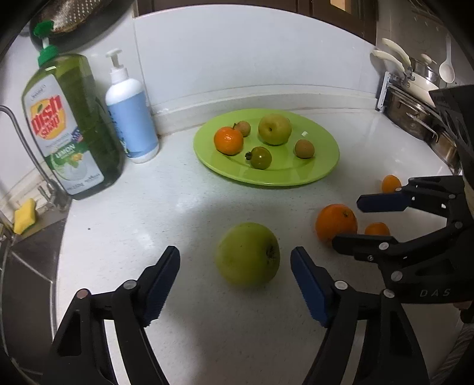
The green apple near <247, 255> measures 47 millimeters across.
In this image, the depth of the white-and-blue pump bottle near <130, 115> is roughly 200 millimeters.
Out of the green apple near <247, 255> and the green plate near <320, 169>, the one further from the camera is the green plate.
